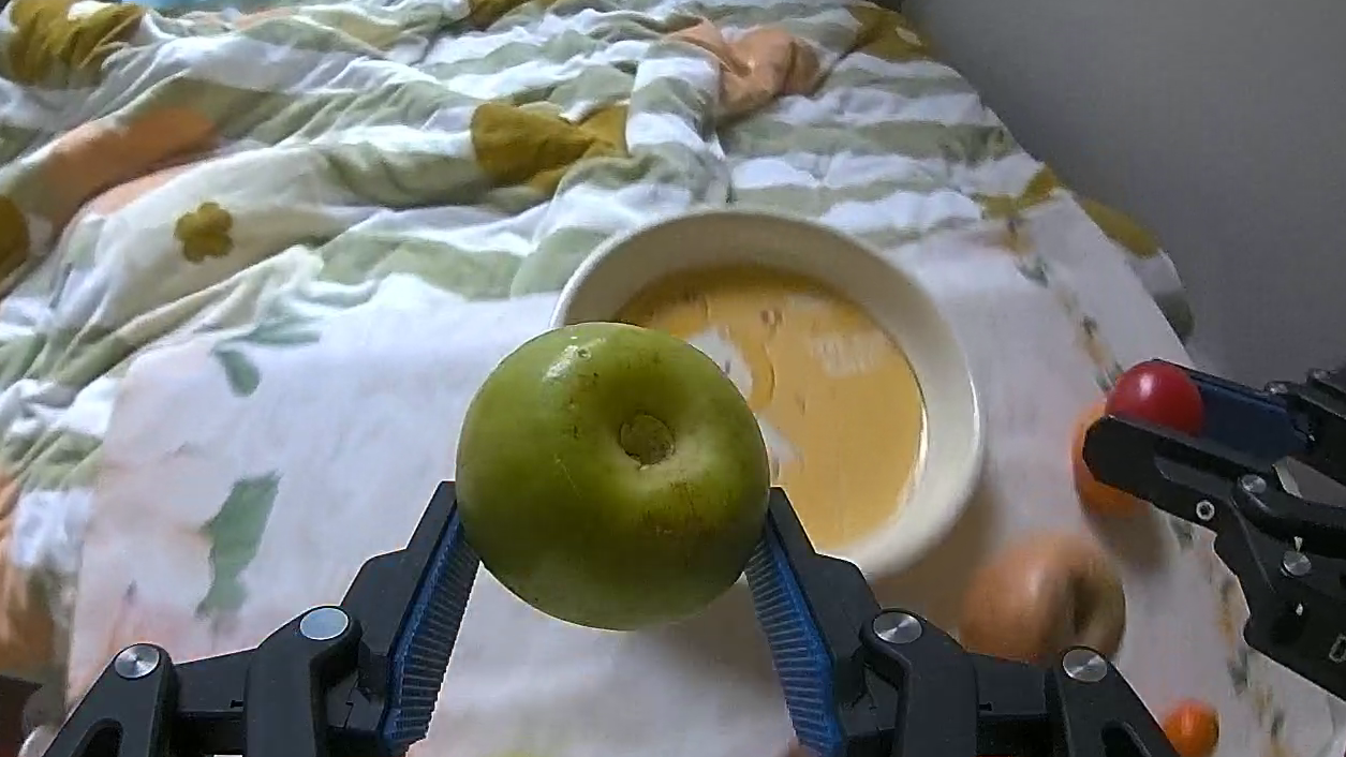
width (the large green apple at column 608, row 451) - 0.05 meters.
the large green apple at column 608, row 451 or the bowl in front - The large green apple.
measured distance the large green apple at column 608, row 451 to the bowl at column 775, row 257 - 0.28 meters.
